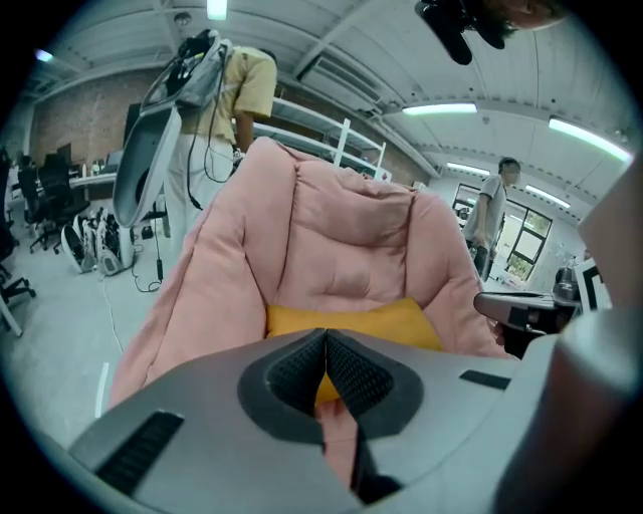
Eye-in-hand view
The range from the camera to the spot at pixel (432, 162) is 3735 millimeters.
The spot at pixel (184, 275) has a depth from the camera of 151 millimeters.
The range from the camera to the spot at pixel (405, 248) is 421 millimeters.
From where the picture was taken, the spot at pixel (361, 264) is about 393 millimeters away.
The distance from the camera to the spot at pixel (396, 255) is 406 millimeters.
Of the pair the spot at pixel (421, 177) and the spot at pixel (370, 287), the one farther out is the spot at pixel (421, 177).
